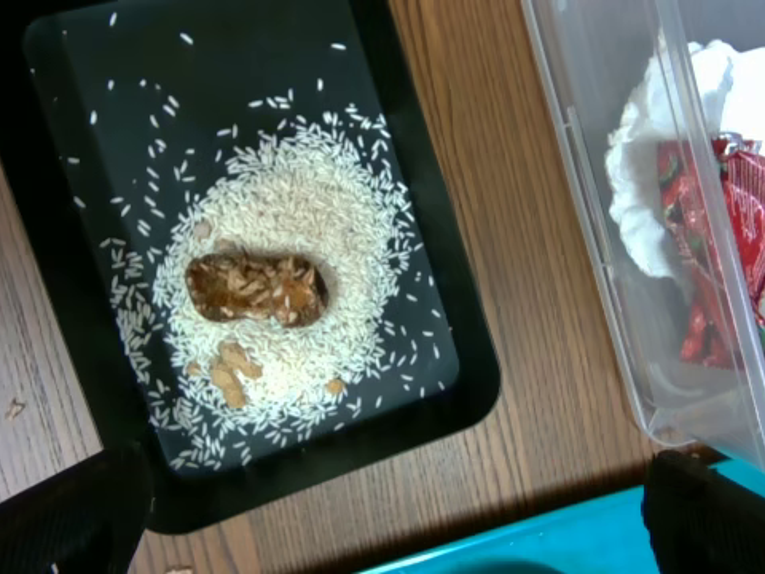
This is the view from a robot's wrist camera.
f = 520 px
> if the hand moves 30 centimetres straight ahead, does it still fall short of the shallow black rectangular plastic tray at column 201, row 496
No
> gripper to the shallow black rectangular plastic tray at column 201, row 496: go left or go right?
I'm going with left.
> Is the red foil wrapper inside 10 centimetres of the manipulator's finger tips?
No
> Along the gripper frame's vertical axis, how far is the shallow black rectangular plastic tray at column 201, row 496 from where the gripper points? Answer in centimetres.
Shift 14.2 centimetres down to line up.
